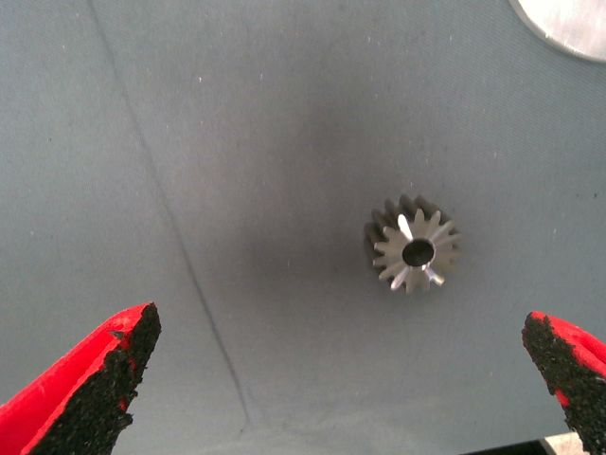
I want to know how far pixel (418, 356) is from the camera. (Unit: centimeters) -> 23.2 centimeters
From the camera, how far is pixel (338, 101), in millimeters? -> 171 millimeters
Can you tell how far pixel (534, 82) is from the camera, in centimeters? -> 17.2 centimeters
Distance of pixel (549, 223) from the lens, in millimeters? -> 199 millimeters
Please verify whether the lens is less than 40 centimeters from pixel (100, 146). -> Yep
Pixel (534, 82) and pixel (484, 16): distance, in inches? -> 1.5 inches
